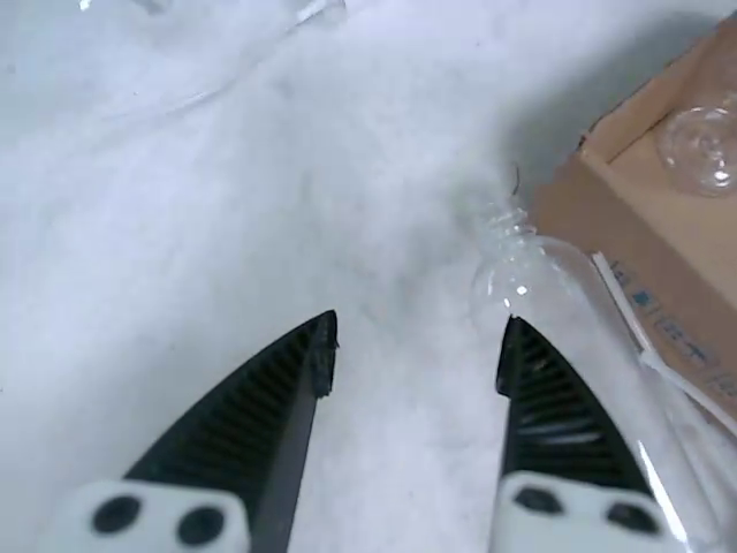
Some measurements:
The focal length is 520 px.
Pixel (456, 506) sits 17.3 cm from the camera.
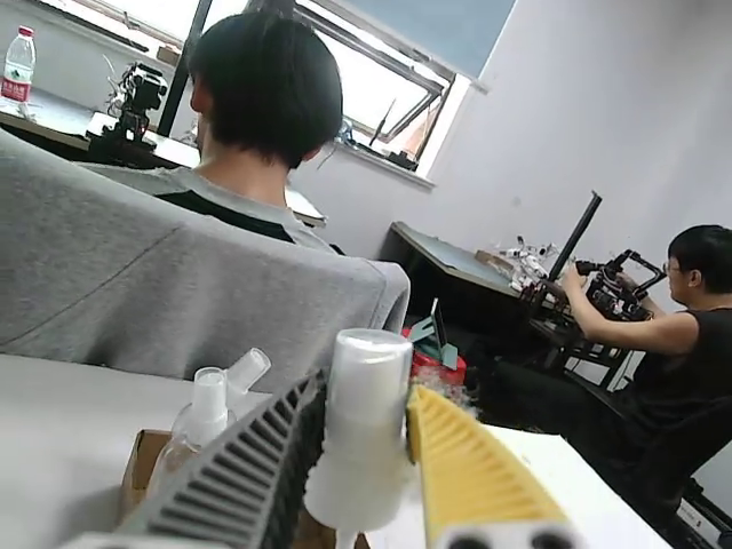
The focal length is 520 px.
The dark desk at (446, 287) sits 234.7 cm from the camera.
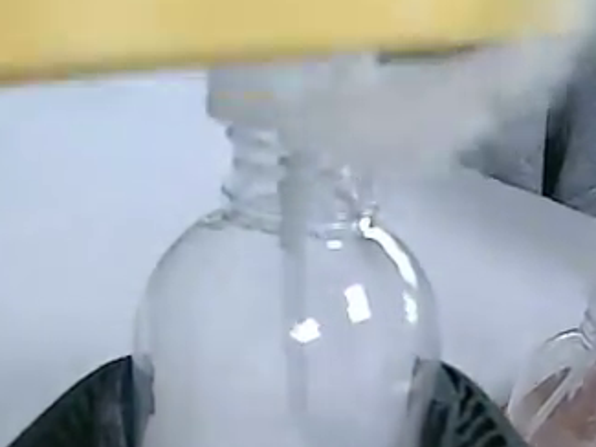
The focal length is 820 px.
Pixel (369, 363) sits 11.5 cm from the camera.
